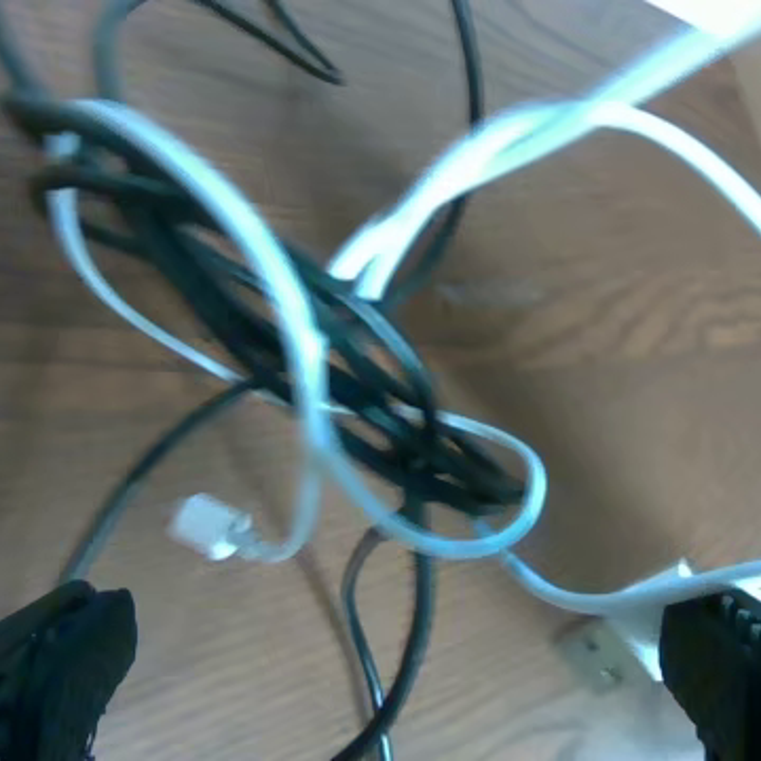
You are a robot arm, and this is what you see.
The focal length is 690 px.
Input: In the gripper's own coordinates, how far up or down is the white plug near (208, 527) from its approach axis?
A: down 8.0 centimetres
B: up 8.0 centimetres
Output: A
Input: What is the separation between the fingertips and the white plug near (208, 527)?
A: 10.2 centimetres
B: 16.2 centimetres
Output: B
